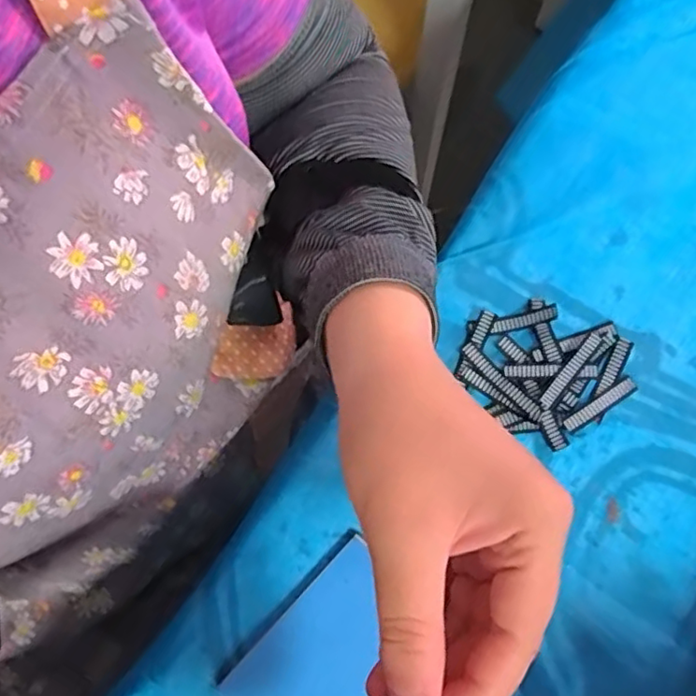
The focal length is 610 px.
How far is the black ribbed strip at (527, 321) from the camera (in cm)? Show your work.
Opposite edges: (491, 328), (556, 312)
Physical size ≈ 3.8 cm
Apparent size = √((556 − 491)² + (328 − 312)²) = 67 px
Distance = focal length × physical size ÷ apparent size = 610 × 3.8 ÷ 67 = 34.6 cm
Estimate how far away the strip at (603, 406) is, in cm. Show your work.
Opposite edges: (566, 429), (633, 383)
Physical size ≈ 4.5 cm
Apparent size = √((633 − 566)² + (429 − 383)²) = 81 px
Distance = focal length × physical size ÷ apparent size = 610 × 4.5 ÷ 81 = 33.9 cm
